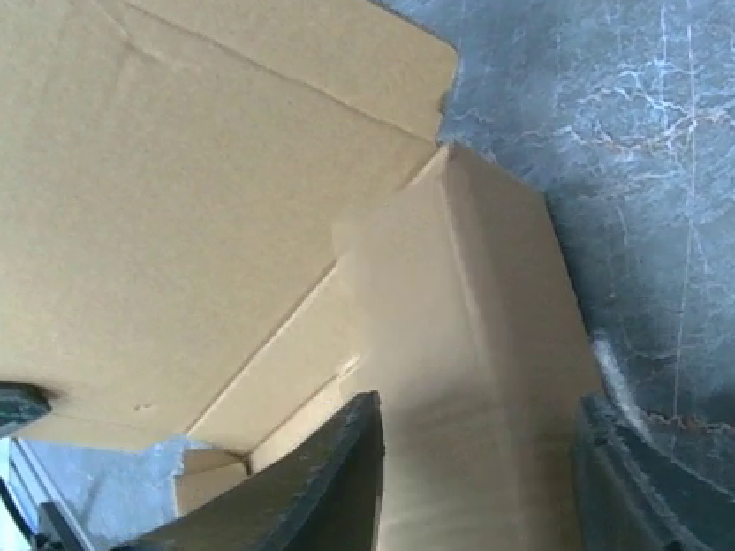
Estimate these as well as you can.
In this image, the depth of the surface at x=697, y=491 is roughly three inches.
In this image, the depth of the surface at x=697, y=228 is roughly six inches.
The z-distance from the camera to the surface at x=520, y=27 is eight inches.
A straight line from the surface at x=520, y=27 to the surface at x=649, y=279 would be three inches long.
